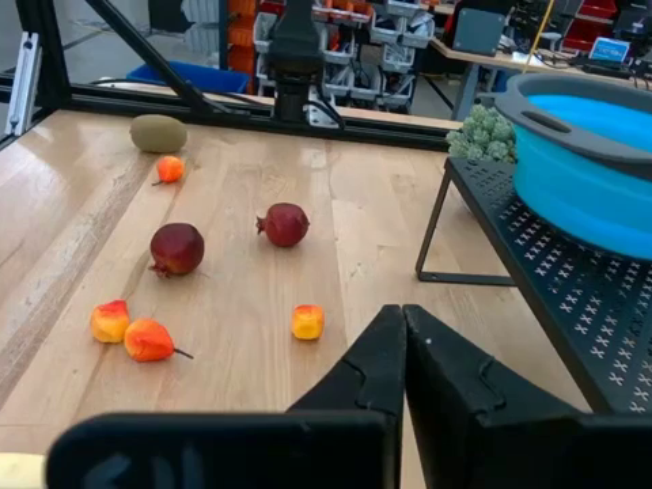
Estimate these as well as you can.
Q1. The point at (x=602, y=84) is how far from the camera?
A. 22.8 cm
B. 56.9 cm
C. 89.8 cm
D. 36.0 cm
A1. D

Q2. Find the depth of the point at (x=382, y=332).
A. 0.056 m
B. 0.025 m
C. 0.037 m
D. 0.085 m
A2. D

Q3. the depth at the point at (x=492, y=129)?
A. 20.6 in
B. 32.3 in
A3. A

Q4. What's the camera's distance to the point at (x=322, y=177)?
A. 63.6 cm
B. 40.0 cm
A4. A

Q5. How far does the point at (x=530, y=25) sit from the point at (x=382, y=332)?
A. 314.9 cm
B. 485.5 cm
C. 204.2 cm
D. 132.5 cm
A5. A

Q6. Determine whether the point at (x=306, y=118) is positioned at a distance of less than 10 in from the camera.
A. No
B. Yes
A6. A

